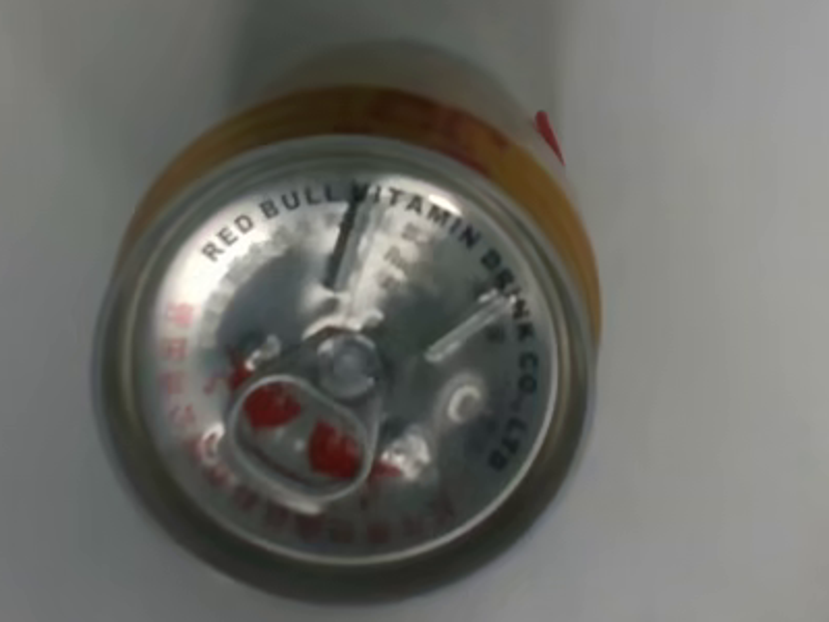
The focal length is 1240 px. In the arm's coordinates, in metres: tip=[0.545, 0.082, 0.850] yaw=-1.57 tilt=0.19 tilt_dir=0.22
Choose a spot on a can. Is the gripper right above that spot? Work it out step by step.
Can: pixel (347, 347)
Where the gripper would land: (444, 457)
Error right in the picture ≈ -0.011 m
Error up in the picture ≈ 0.014 m
Picture right, in the arm's axes = (cos(yaw), sin(yaw)) = (cos(-1.57), sin(-1.57)) = (0.001, -1.000)
Picture up, in the arm's axes = (-sin(yaw), cos(yaw)) = (1.000, 0.001)
Move = error right × picture right + error up × picture up = -0.011 × (0.001, -1.000) + 0.014 × (1.000, 0.001) = (0.014, 0.011) m
New position = tip + move = (0.545, 0.082) + (0.014, 0.011) = (0.559, 0.093) m
Distance to move = √(0.014² + 0.011²) = 0.018 m
Lined up (within 0.02 m)? 0.018 < 0.02, so yes
